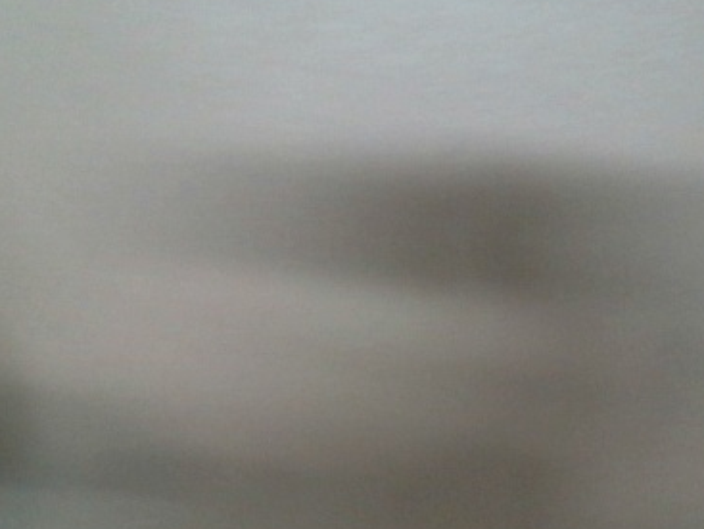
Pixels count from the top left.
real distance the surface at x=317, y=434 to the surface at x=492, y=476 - 54 mm
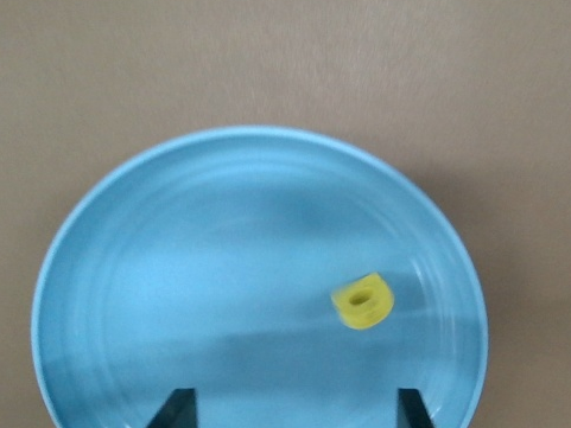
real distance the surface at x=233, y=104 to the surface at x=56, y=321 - 122 mm
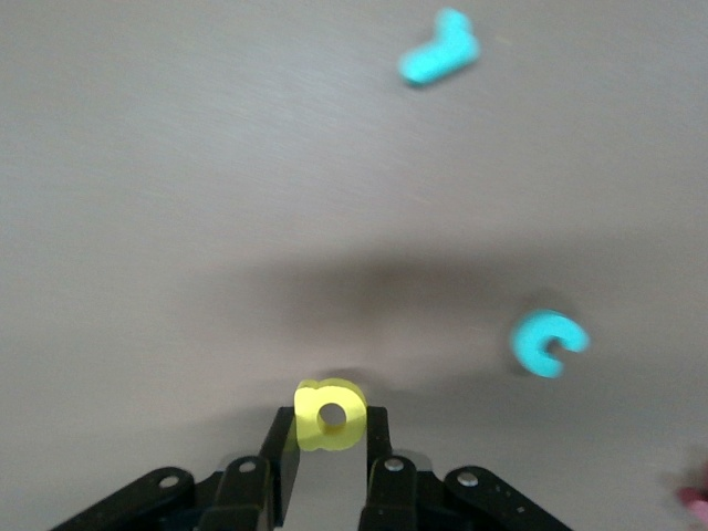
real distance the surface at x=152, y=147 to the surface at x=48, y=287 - 73 mm
